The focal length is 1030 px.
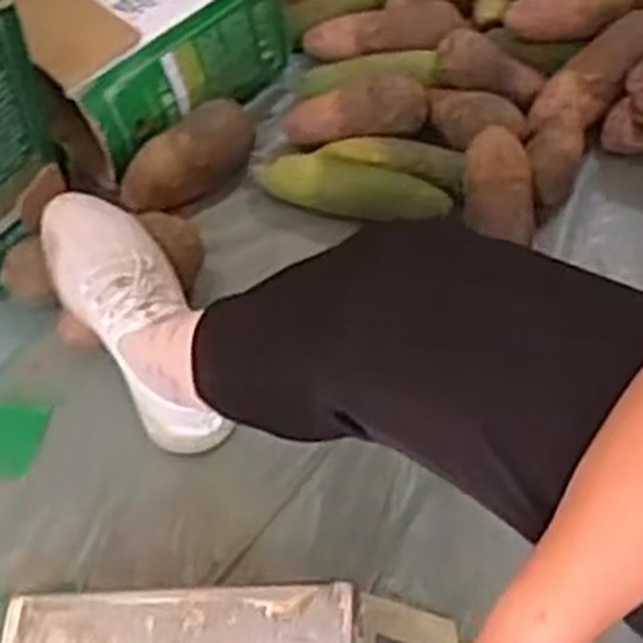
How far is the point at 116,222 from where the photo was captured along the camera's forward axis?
0.89 meters

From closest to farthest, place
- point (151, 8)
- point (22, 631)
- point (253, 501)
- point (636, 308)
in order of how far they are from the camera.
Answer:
point (636, 308), point (22, 631), point (253, 501), point (151, 8)

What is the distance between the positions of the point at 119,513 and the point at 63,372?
14.0 centimetres

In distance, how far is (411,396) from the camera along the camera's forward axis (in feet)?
1.76

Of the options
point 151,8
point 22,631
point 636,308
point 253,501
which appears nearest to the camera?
point 636,308

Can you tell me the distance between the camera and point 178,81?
105.0 centimetres

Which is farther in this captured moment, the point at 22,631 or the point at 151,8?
the point at 151,8

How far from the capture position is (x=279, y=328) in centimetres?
62.7

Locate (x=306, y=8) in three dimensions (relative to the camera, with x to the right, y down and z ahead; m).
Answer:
(-0.017, -0.381, 1.248)

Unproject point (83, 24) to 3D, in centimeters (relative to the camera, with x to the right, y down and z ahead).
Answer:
(-23.3, -29.3, 102.9)

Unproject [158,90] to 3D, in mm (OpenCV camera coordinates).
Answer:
(-161, -231, 1037)

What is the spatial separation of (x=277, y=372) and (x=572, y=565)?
0.764ft

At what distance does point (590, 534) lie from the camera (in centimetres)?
43.6

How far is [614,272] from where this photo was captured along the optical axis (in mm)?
1003

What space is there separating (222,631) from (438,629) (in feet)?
0.54

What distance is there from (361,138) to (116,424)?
0.39m

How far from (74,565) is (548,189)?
58.2cm

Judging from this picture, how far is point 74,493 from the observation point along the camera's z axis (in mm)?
875

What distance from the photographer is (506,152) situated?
998 millimetres

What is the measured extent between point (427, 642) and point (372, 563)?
0.10 metres

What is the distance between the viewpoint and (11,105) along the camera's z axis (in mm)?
918

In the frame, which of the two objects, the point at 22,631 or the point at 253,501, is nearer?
the point at 22,631

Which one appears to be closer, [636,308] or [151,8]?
[636,308]
